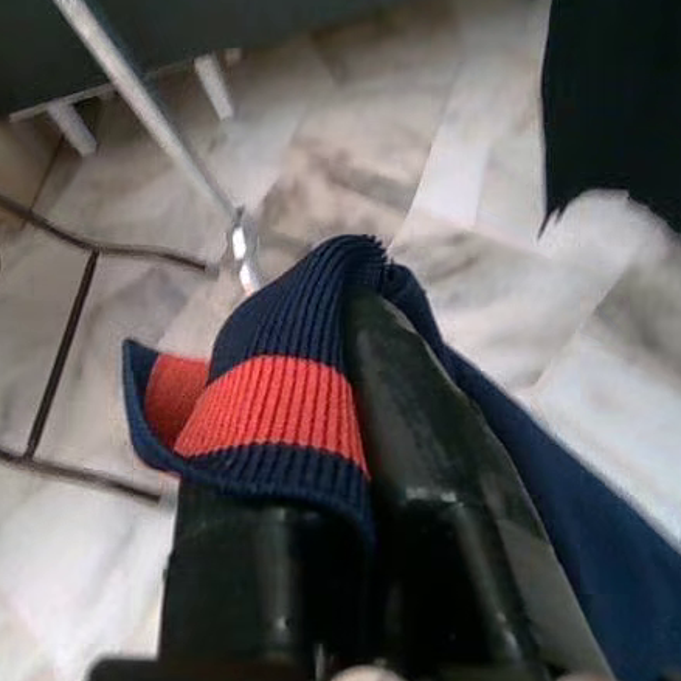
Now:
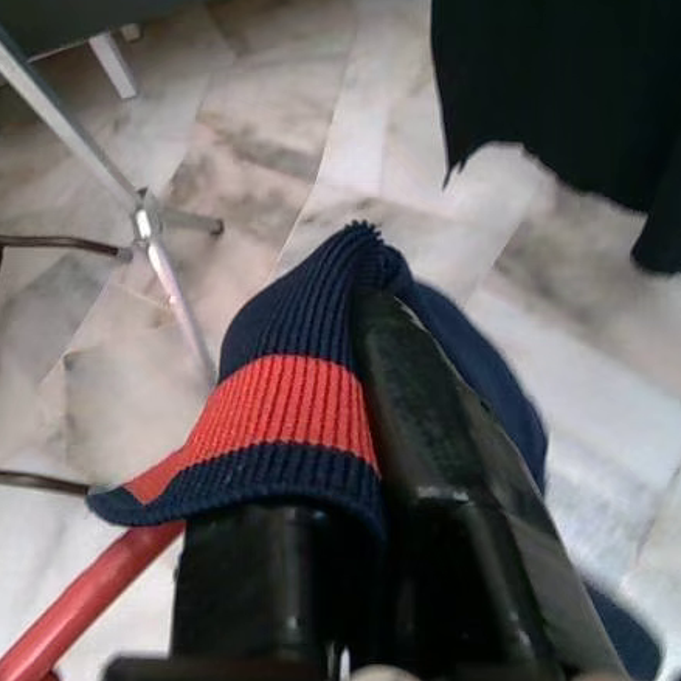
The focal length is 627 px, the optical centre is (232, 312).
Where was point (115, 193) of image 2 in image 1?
[212, 209]
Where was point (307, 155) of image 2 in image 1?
[402, 185]
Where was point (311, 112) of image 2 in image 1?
[408, 142]
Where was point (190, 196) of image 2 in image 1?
[280, 217]
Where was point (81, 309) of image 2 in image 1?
[166, 321]
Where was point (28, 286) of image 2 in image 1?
[116, 294]
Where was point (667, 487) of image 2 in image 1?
out of view
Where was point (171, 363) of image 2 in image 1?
hidden
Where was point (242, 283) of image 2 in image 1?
hidden
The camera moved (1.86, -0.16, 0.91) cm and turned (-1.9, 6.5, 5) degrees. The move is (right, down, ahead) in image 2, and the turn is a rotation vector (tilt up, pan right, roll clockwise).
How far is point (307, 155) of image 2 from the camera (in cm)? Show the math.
Same point in image 1: (402, 185)
Lens distortion: small
With the camera's turn undone = (402, 185) rotated by (1.9, -6.5, -5) degrees = (316, 155)
Shift in x = 316 - 307 = 9 px, too small to triangulate
Estimated depth ~ 116.5 cm
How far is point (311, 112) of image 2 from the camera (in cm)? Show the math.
Same point in image 1: (408, 142)
Lens distortion: small
With the camera's turn undone = (408, 142) rotated by (1.9, -6.5, -5) degrees = (319, 112)
Shift in x = 319 - 311 = 8 px, too small to triangulate
Estimated depth ~ 122.3 cm
